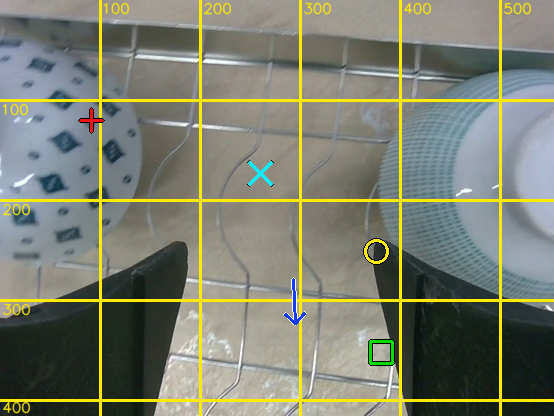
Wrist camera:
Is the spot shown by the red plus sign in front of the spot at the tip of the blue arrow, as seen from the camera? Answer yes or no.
Yes

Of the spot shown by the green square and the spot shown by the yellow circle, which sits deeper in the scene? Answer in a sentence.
In this photo, of the spot shown by the green square and the spot shown by the yellow circle, the more distant one is the spot shown by the green square.

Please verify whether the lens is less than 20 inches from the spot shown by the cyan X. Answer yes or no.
Yes

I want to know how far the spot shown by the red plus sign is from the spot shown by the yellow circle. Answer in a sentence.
Going straight from the spot shown by the red plus sign to the spot shown by the yellow circle covers 5.5 inches.

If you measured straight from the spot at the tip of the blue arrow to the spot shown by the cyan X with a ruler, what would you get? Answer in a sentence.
The estimated distance from the spot shown by the cyan X to the spot at the tip of the blue arrow is 4.0 inches.

